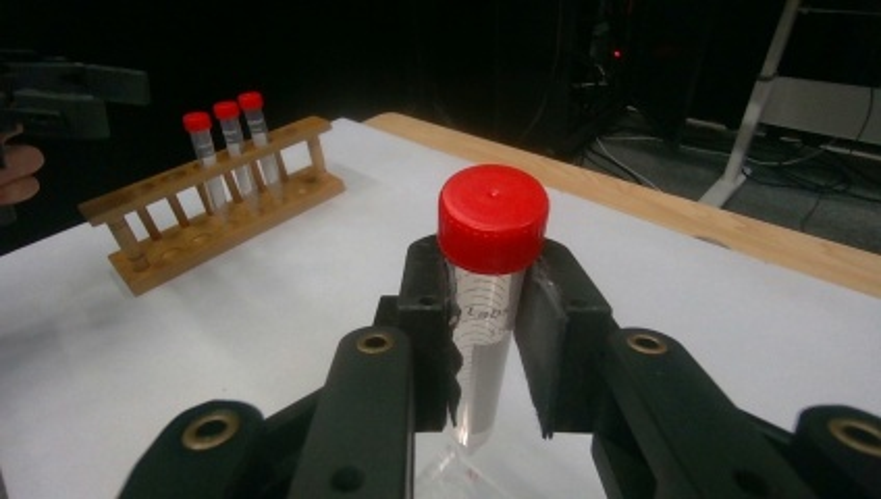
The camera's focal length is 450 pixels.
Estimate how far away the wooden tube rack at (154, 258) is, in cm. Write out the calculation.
True size ≈ 21.8 cm
Edge pixels: (118, 245), (324, 167)
Size in the image = sqrt((324 - 118)^2 + (245 - 167)^2) = 220 px
Distance from the camera = focal length * true size / size in the image = 450 * 21.8 / 220 = 44.6 cm
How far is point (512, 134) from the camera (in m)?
1.743
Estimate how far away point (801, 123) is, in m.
1.416
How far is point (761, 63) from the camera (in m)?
1.783
